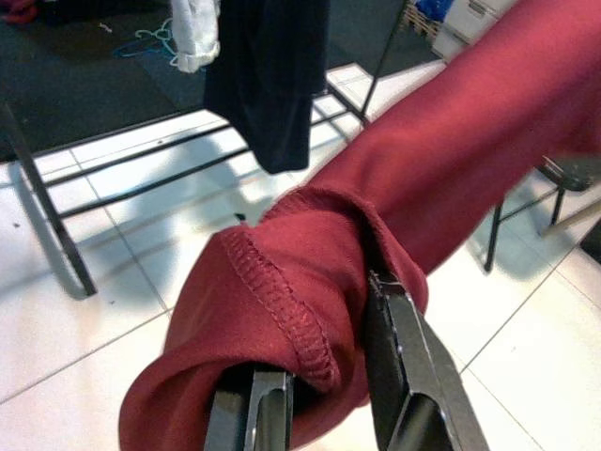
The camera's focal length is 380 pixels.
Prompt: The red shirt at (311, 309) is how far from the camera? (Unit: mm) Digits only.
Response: 72

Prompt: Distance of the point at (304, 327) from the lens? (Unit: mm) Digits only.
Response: 68

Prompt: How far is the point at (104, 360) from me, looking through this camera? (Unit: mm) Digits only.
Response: 823

